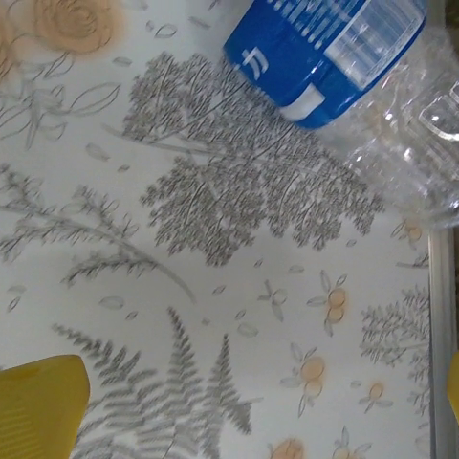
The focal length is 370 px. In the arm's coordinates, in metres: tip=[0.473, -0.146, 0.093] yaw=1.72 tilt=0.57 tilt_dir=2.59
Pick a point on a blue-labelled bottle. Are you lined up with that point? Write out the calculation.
Blue-labelled bottle: at (367, 67)
Spot straight below the gripper: (202, 310)
Offset right in the image ≈ 0.043 m
Offset up in the image ≈ 0.088 m
Image right, in the arm's axes = (cos(yaw), sin(yaw)) = (cos(1.72), sin(1.72)) = (-0.149, 0.989)
Image up, in the arm's axes = (-sin(yaw), cos(yaw)) = (-0.989, -0.149)
Move = offset right × image right + offset up × image up = 0.043 × (-0.149, 0.989) + 0.088 × (-0.989, -0.149) = (-0.093, 0.029) m
Goal = tip + move = (0.473, -0.146) + (-0.093, 0.029) = (0.380, -0.117) m
Distance to move = √((-0.093)² + 0.029²) = 0.097 m
Lined up (within 0.02 m)? 0.097 ≥ 0.02, so no
